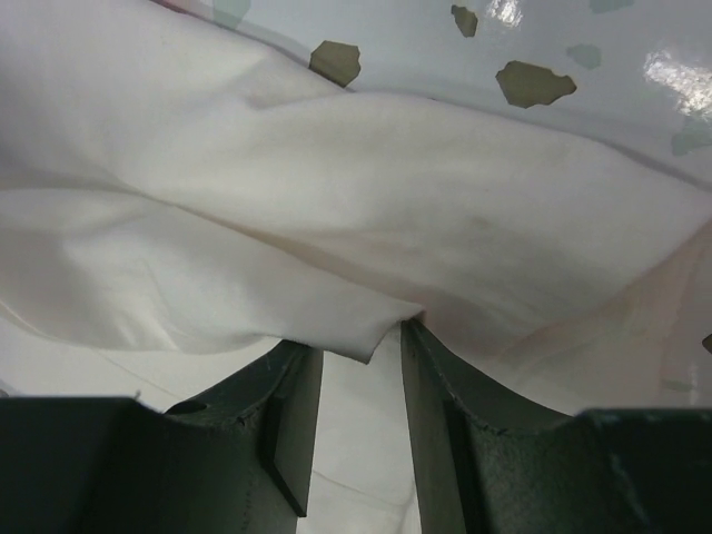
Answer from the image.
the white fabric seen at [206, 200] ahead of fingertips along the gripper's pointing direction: 4.0 cm
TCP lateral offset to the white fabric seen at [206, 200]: 5.6 cm to the left
